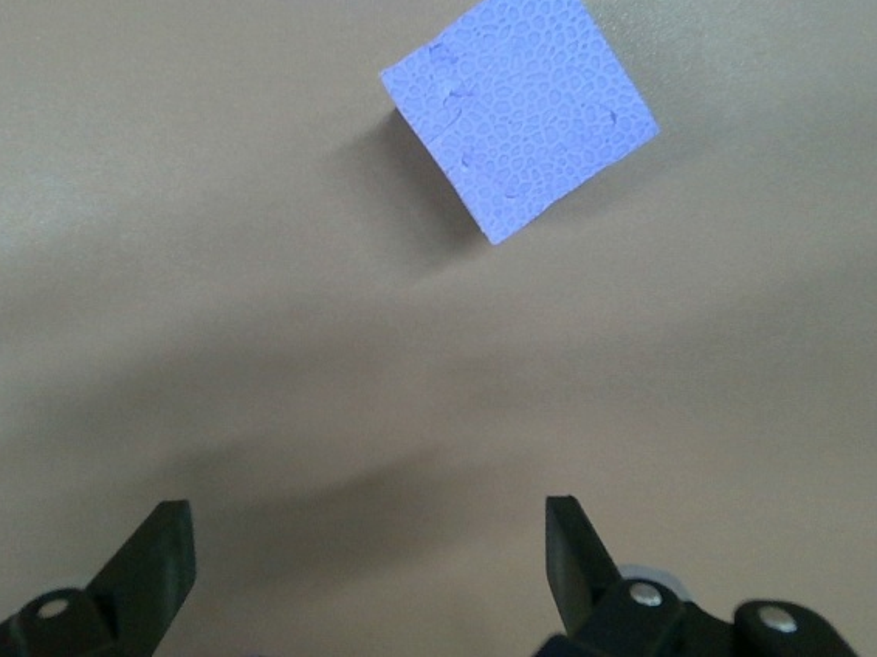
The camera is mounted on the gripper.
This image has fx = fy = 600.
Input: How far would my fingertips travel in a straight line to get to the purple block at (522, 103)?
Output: 118 mm
